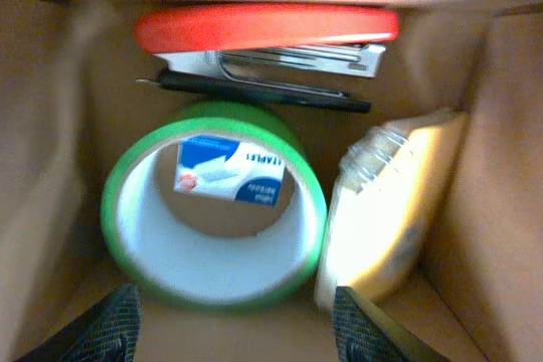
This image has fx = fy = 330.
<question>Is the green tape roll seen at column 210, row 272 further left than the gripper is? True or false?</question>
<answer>True</answer>
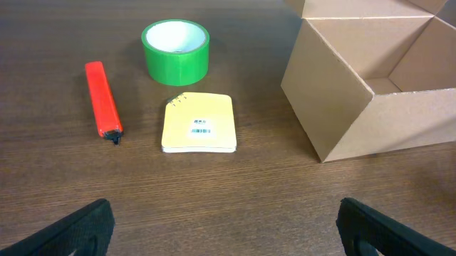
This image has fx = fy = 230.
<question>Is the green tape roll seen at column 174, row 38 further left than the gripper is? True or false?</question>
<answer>True</answer>
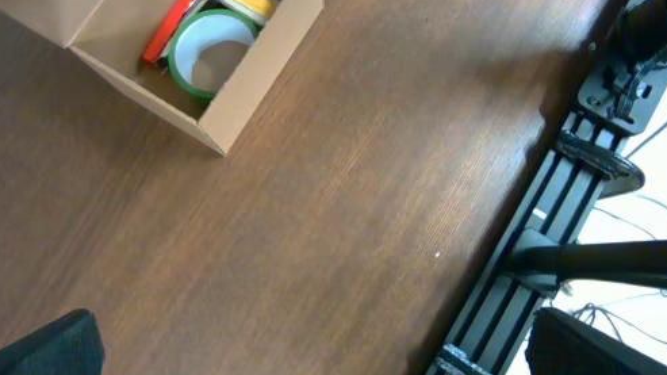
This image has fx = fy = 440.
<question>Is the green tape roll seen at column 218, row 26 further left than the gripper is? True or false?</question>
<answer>True</answer>
